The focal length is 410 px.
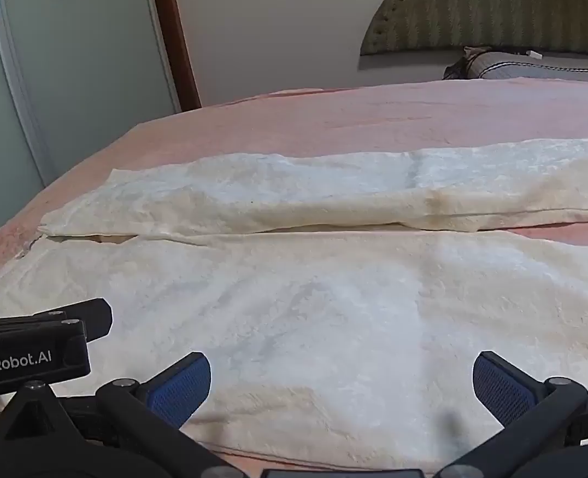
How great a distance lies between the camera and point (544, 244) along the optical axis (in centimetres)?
23.7

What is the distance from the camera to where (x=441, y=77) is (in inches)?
55.00

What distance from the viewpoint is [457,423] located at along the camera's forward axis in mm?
164

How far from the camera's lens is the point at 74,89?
1160 mm

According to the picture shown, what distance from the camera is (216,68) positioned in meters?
1.690

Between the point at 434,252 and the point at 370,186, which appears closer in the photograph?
the point at 434,252

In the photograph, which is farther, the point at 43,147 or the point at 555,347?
the point at 43,147

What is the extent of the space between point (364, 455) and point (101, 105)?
4.807 feet

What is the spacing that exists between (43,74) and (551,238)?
135.0 centimetres

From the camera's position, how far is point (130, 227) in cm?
37.7

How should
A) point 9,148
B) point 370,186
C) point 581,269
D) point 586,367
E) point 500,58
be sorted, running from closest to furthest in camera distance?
1. point 586,367
2. point 581,269
3. point 370,186
4. point 9,148
5. point 500,58

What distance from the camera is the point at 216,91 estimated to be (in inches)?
68.83

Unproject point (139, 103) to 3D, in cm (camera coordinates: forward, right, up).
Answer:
(149.4, -62.7, 54.4)

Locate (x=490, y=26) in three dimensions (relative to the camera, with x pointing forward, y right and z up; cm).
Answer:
(121.0, 67.9, 78.7)

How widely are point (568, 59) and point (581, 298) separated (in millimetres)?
1428

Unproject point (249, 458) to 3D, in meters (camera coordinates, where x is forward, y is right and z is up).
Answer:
(0.178, -0.024, -0.106)

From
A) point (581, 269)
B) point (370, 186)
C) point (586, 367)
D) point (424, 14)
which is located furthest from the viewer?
point (424, 14)

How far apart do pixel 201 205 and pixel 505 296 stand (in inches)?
10.00

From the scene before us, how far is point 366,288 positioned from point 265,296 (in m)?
0.063

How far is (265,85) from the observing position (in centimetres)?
166.9

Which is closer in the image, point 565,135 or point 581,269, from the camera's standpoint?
point 581,269

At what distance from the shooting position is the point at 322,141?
1.669ft

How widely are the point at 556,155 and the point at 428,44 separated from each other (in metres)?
1.176
